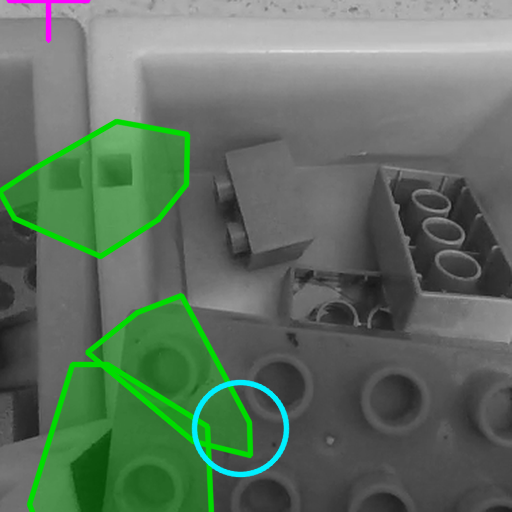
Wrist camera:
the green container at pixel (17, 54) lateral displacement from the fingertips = 6.3 centimetres left.
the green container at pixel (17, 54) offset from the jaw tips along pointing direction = 4.5 centimetres.
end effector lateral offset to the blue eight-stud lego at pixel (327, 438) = 0.1 centimetres right.
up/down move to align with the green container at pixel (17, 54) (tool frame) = 6.1 centimetres up.
